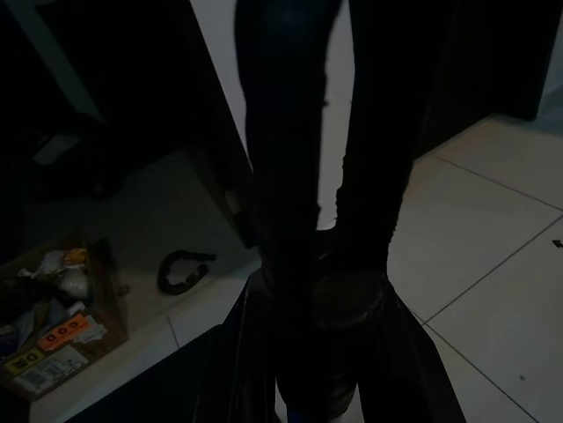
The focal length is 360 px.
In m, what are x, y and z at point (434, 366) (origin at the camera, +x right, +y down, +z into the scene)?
(0.028, 0.030, 0.067)

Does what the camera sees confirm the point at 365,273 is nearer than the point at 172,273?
Yes

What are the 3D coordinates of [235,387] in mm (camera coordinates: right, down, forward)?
(-8, 31, 62)

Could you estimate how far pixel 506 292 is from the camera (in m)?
0.866

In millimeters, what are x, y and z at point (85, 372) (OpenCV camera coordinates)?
(-549, 462, 992)

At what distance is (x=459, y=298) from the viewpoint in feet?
2.896

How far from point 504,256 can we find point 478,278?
10.1cm

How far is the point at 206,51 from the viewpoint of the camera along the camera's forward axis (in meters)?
0.681

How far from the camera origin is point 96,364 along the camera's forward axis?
39.48 inches

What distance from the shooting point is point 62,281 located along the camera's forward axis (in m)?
1.051

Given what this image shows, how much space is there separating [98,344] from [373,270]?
1121mm

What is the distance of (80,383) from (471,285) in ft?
3.515

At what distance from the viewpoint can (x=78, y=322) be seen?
93.1cm

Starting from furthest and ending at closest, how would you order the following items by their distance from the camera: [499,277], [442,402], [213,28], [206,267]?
[206,267], [499,277], [213,28], [442,402]

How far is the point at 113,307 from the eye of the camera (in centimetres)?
106.9

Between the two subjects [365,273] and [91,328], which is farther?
[91,328]

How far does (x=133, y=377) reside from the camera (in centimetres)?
94.4

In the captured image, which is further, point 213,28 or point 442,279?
point 442,279

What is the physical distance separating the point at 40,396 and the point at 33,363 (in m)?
0.121

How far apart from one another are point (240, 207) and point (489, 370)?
717mm

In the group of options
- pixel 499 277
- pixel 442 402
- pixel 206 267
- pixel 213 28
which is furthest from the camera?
pixel 206 267

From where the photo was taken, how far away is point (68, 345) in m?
0.941

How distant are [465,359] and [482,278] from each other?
0.219 metres
